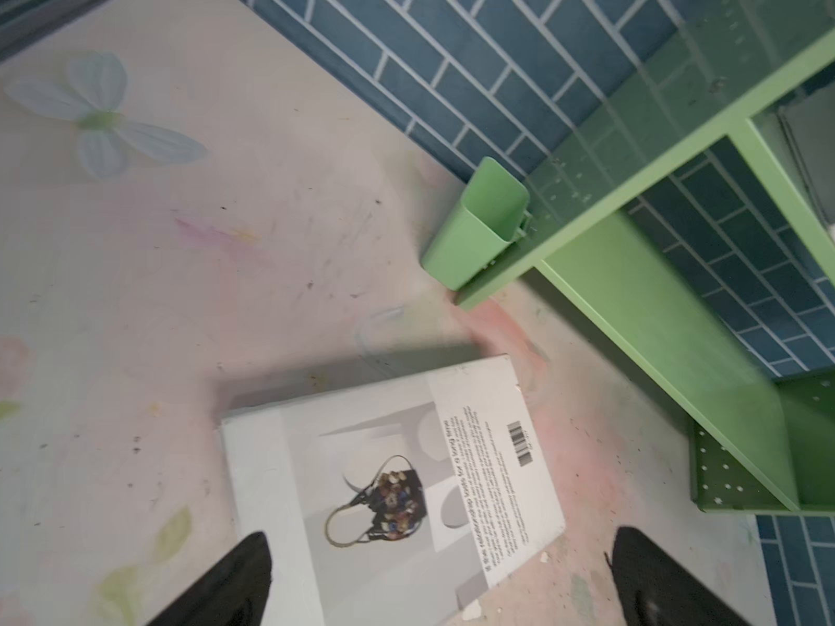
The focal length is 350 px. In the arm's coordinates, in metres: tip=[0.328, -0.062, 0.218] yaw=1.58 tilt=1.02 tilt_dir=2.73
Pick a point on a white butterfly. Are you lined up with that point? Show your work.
White butterfly: at (97, 76)
Going straight down, the gripper lands at: (288, 528)
Offset right in the picture ≈ -0.191 m
Offset up in the picture ≈ 0.319 m
Picture right, in the arm's axes = (cos(yaw), sin(yaw)) = (cos(1.58), sin(1.58)) = (-0.009, 1.000)
Picture up, in the arm's axes = (-sin(yaw), cos(yaw)) = (-1.000, -0.009)
Move = offset right × picture right + offset up × picture up = -0.191 × (-0.009, 1.000) + 0.319 × (-1.000, -0.009) = (-0.317, -0.194) m
New position = tip + move = (0.328, -0.062) + (-0.317, -0.194) = (0.011, -0.256) m
Distance to move = √((-0.317)² + (-0.194)²) = 0.372 m
Lined up (within 0.02 m)? 0.372 ≥ 0.02, so no
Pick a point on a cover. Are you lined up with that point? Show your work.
Cover: at (393, 481)
Going straight down, the gripper lands at: (288, 528)
Offset right in the picture ≈ 0.070 m
Offset up in the picture ≈ 0.028 m
Picture right, in the arm's axes = (cos(yaw), sin(yaw)) = (cos(1.58), sin(1.58)) = (-0.009, 1.000)
Picture up, in the arm's axes = (-sin(yaw), cos(yaw)) = (-1.000, -0.009)
Move = offset right × picture right + offset up × picture up = 0.070 × (-0.009, 1.000) + 0.028 × (-1.000, -0.009) = (-0.029, 0.070) m
New position = tip + move = (0.328, -0.062) + (-0.029, 0.070) = (0.299, 0.008) m
Distance to move = √((-0.029)² + 0.070²) = 0.076 m
Lined up (within 0.02 m)? 0.076 ≥ 0.02, so no
